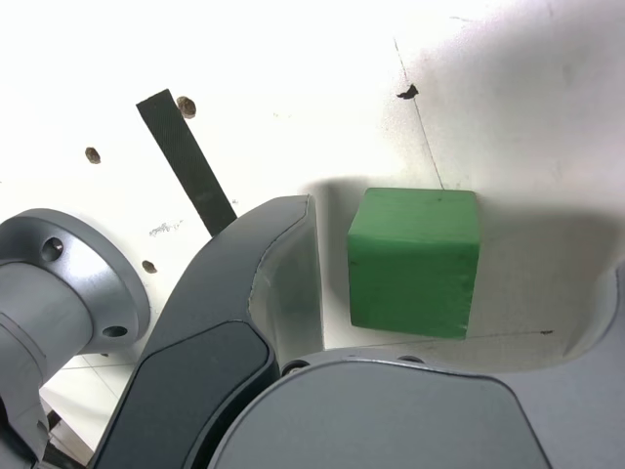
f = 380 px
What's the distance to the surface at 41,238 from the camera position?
0.208 m.
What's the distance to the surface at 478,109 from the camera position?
0.129 m.
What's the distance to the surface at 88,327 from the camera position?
0.219 m.
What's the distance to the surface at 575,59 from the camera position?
0.115 m.
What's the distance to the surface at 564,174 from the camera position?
0.132 m.
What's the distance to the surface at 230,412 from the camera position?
0.062 m.
